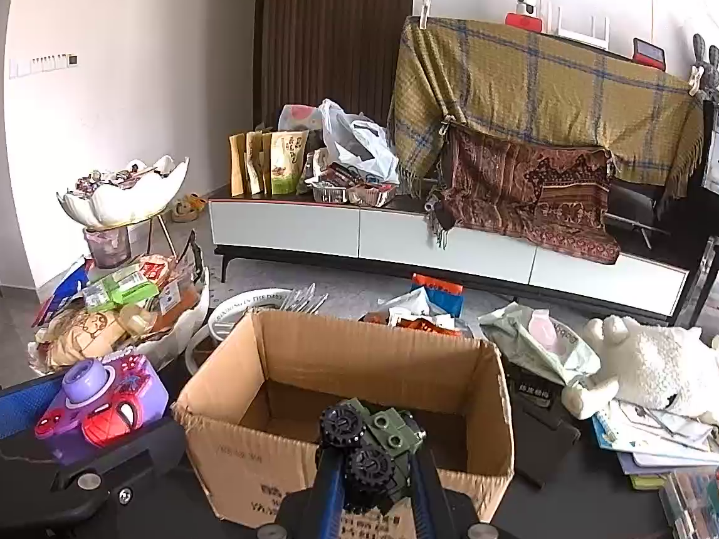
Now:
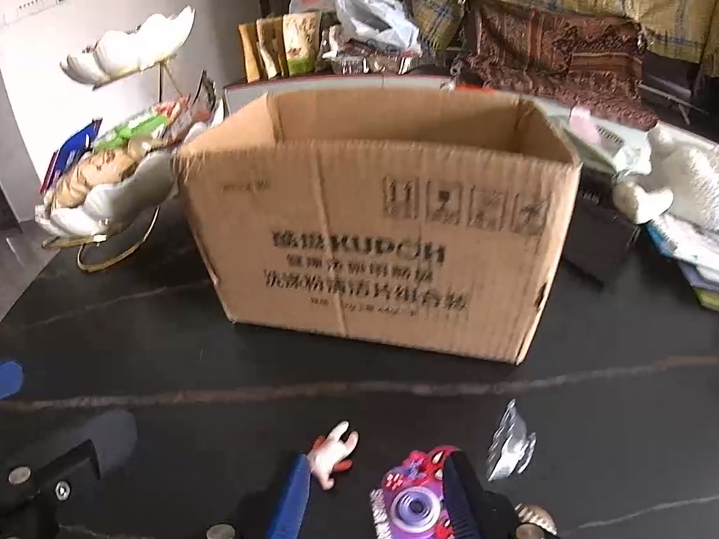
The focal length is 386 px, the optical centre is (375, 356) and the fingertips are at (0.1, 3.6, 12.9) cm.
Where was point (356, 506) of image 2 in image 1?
out of view
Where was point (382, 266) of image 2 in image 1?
[349, 519]
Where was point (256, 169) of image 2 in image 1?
[250, 446]
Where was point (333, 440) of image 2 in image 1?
out of view
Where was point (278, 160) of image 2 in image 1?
[269, 446]
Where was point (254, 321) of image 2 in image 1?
[239, 522]
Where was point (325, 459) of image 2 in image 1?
out of view
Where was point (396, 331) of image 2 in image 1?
out of view
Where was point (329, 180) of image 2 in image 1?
[310, 467]
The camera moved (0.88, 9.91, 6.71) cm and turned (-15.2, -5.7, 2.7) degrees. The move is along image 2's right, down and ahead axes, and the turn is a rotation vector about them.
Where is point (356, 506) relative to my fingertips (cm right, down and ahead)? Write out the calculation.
In image 1: out of view, so can't triangulate
Depth by eye ≈ 21.4 cm
Right of the camera ≈ -1.1 cm
Down from the camera ≈ 8.8 cm
From the fingertips = (right, down, depth) − fingertips = (-1.1, 8.8, 21.4) − (0.1, 3.6, 12.9) = (-1.2, 5.2, 8.5) cm
Is that point where the fingertips would close? no
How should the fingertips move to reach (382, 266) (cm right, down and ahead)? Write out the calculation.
In image 1: (349, 519)
Lens distortion: too large to triangulate
Depth by eye ≈ 22.4 cm
Right of the camera = (x − centre x) × depth ÷ focal length = (382 − 375) × 22.4 ÷ 386 = 0.4 cm
Down from the camera = (y − centre y) × depth ÷ focal length = (266 − 356) × 22.4 ÷ 386 = -5.2 cm
From the fingertips = (right, down, depth) − fingertips = (0.4, -5.2, 22.4) − (0.1, 3.6, 12.9) = (0.3, -8.8, 9.5) cm
Is that point where the fingertips would close? no
